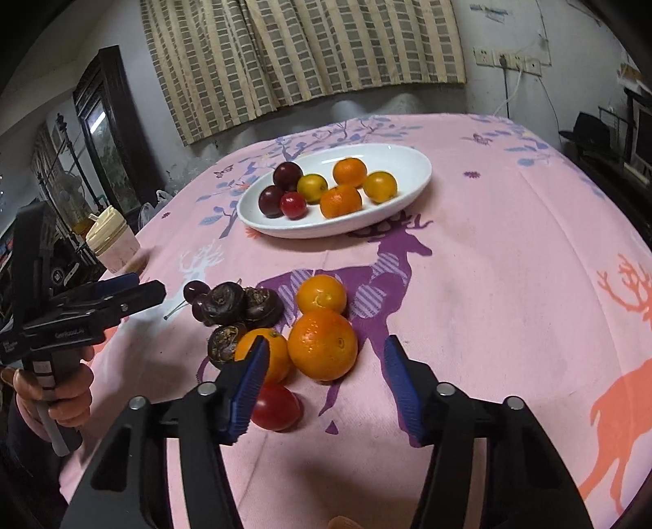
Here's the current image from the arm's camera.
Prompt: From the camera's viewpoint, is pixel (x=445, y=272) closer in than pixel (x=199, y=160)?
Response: Yes

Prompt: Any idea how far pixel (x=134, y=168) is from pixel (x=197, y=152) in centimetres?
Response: 45.1 centimeters

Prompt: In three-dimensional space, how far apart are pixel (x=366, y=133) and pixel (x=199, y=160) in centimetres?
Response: 112.6 centimeters

